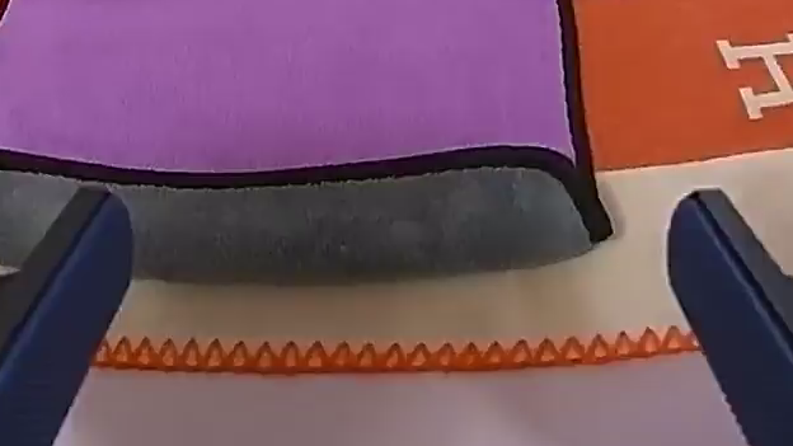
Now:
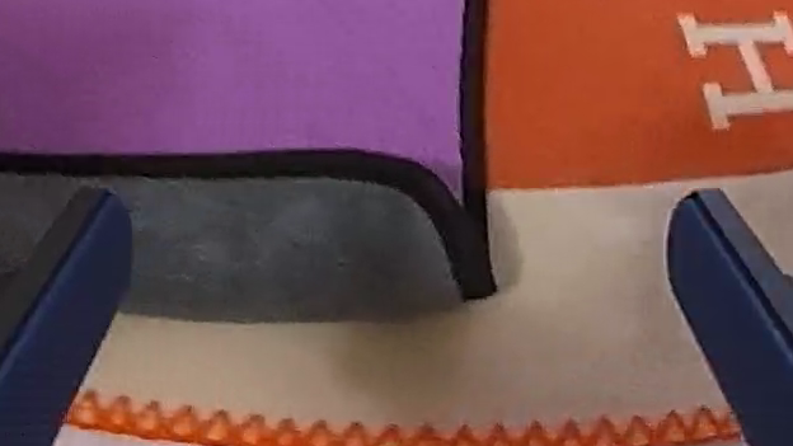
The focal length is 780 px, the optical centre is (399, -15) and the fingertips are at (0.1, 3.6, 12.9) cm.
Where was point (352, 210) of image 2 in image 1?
[506, 188]
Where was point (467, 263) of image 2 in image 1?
[593, 217]
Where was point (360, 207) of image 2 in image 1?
[512, 185]
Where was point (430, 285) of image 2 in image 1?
[569, 235]
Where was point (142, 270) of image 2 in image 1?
[357, 249]
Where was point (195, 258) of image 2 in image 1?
[396, 234]
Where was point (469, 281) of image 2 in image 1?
[596, 229]
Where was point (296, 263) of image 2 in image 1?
[471, 230]
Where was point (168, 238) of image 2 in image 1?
[374, 222]
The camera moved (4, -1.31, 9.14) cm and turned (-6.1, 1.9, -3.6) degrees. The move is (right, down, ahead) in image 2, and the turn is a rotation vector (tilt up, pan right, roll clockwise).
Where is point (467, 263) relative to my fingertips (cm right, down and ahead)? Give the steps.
Match in image 1: (593, 217)
Lens distortion: large, but it mostly cancels out here
With the camera's turn undone = (593, 217) rotated by (6.1, -1.9, 3.6) degrees = (549, 138)
Shift in y = 138 - 263 = -125 px
Pixels from centre = 138 - (-15) = 153 px
Depth = (focal length · move down - pixels from centre · move ahead) / shift = (780 · (-1.31) - 153 · 9.14) / (-125) = (-1021.8 - 1398.42) / (-125) = -2420.22 / (-125) = 19.4 cm
Right of the camera ≈ 1.8 cm
Down from the camera ≈ 7.3 cm
Offset = (right, down, depth) - fingertips = (1.8, 7.3, 19.4) - (0.1, 3.6, 12.9) = (1.7, 3.7, 6.5) cm
Would the fingertips close on that exact spot? no
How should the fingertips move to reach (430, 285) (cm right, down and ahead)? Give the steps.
Match in image 1: (569, 235)
Lens distortion: large, but it mostly cancels out here
With the camera's turn undone = (569, 235) rotated by (6.1, -1.9, 3.6) degrees = (525, 154)
Shift in y = 154 - 285 = -131 px
Pixels from centre = 154 - (-15) = 169 px
Depth = (focal length · move down - pixels from centre · move ahead) / shift = (780 · (-1.31) - 169 · 9.14) / (-131) = (-1021.8 - 1544.66) / (-131) = -2566.46 / (-131) = 19.6 cm
Right of the camera ≈ 0.8 cm
Down from the camera ≈ 7.9 cm
Offset = (right, down, depth) - fingertips = (0.8, 7.9, 19.6) - (0.1, 3.6, 12.9) = (0.7, 4.3, 6.7) cm
Would the fingertips close on that exact spot? no
